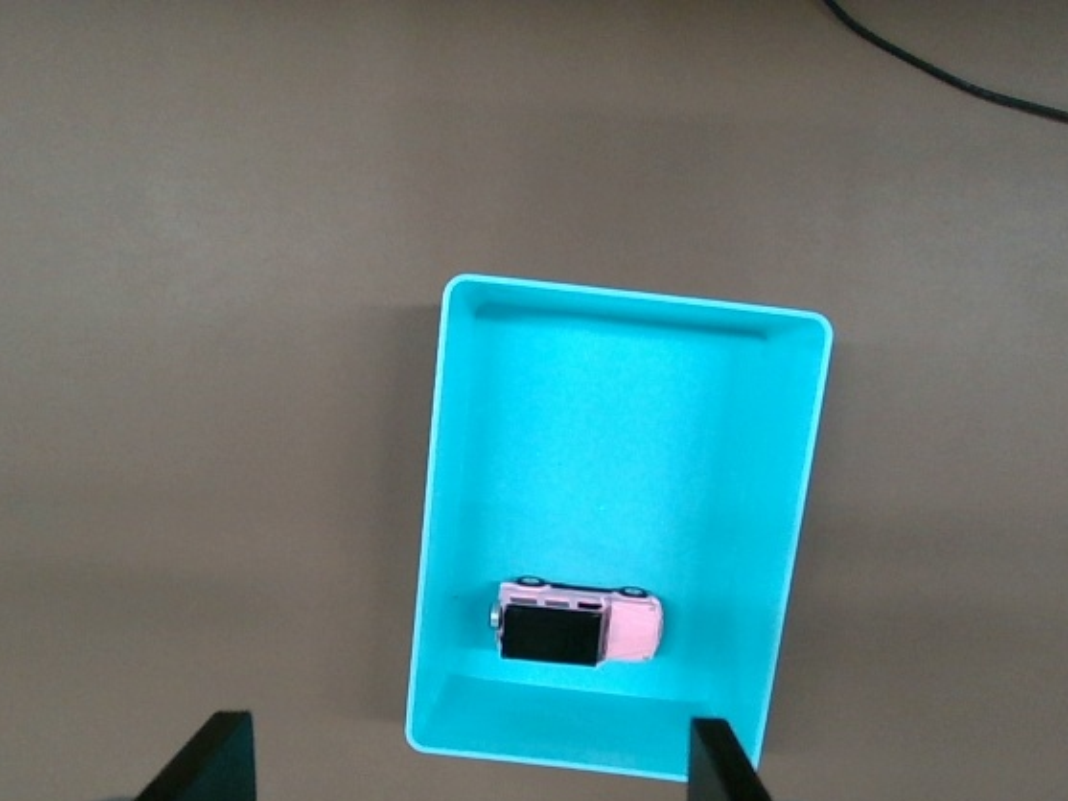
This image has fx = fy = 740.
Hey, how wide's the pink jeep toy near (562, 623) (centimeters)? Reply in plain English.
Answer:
Measured across, the pink jeep toy near (562, 623) comes to 5.6 cm.
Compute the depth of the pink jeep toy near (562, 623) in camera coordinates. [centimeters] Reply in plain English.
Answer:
The estimated depth of the pink jeep toy near (562, 623) from the camera is 53.9 cm.
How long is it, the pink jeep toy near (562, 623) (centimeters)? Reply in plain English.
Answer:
Measured end to end, the pink jeep toy near (562, 623) is approximately 12.8 cm.
